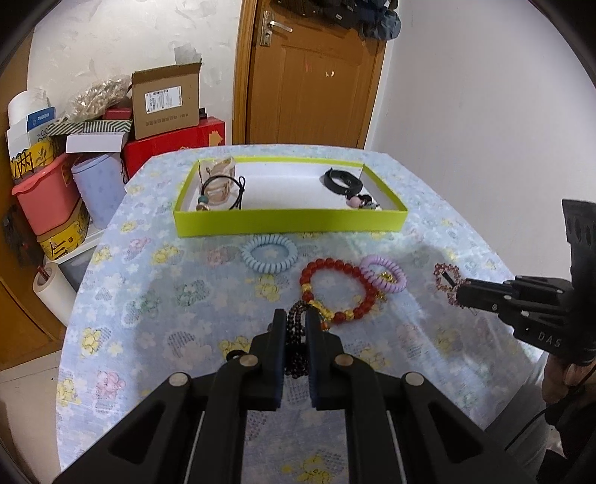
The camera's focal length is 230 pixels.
Based on this photo, what's the distance between the point at [183, 117] and the point at [188, 82]?
a) 6.9 centimeters
b) 13.4 centimeters

b

Compared with the point at [356, 79], is the point at [183, 117] farther from the camera?
a) No
b) Yes

a

So how far away from us is the point at [344, 286] in this picture?
a) 20.7 centimeters
b) 9.6 centimeters

a

distance camera the point at [452, 413]
a) 4.3 centimeters
b) 2.9 centimeters
c) 1.3 centimeters
d) 2.0 centimeters

a

For this photo, is the point at [188, 82] or the point at [110, 251] closer to the camera?
a) the point at [110, 251]
b) the point at [188, 82]

a

